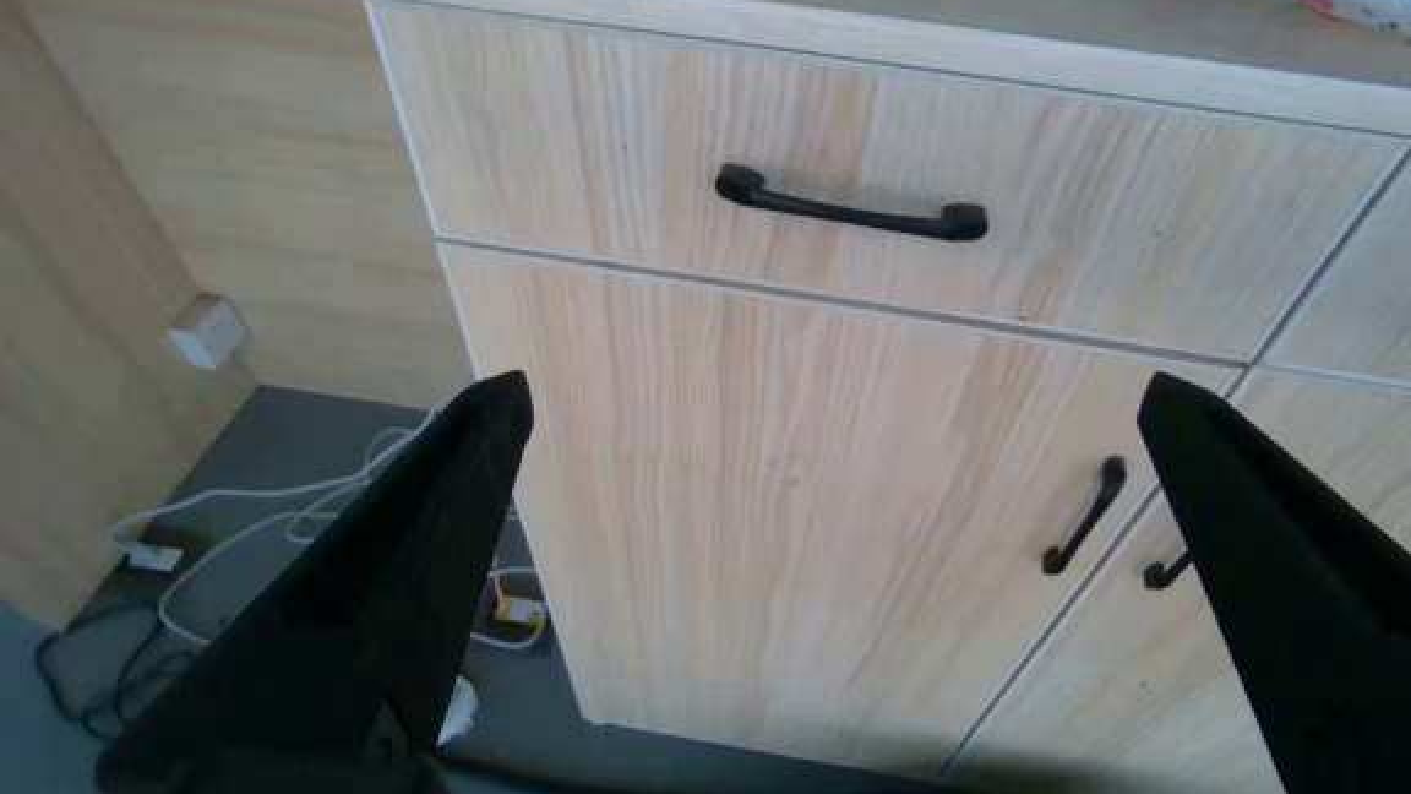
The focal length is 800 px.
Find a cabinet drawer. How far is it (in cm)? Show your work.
Pixel: (1167, 209)
Endpoints: (405, 120), (1329, 249)
Span in pixels = √((1329 − 405)² + (249 − 120)²) = 933 px
Real span ≈ 44.6 cm
Distance from the camera = focal length × real span ÷ span in pixels = 800 × 44.6 ÷ 933 = 38.2 cm
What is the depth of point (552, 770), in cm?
97.3
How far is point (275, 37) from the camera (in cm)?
77.0
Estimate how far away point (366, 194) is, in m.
0.902
